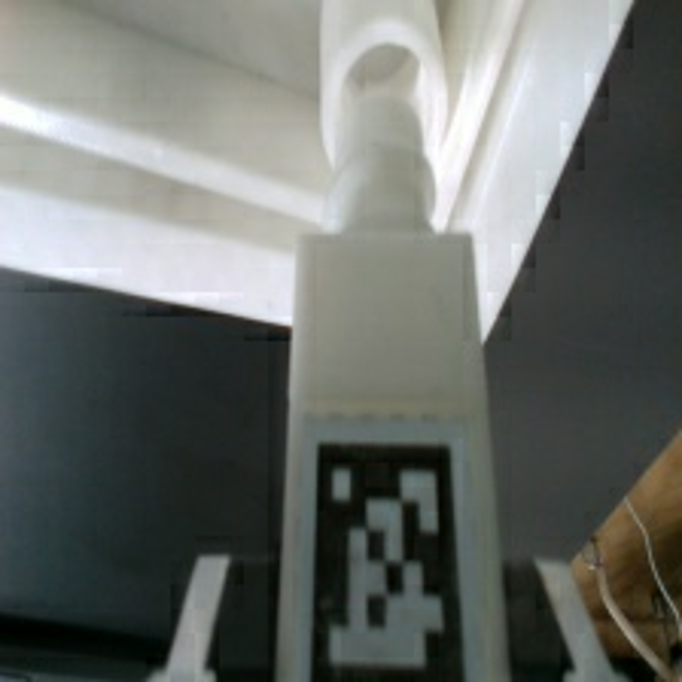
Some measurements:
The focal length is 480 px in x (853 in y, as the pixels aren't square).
Determine whether the surface at (x=546, y=540) is positioned at a distance of less than 0.2 m from the camera. Return a boolean.
Answer:
false
what's the real distance the surface at (x=549, y=461) to the surface at (x=546, y=540)
Answer:
approx. 0.061 m
For this image, is the surface at (x=619, y=482) less than 0.2 m away from the camera? Return a boolean.
Answer:
false
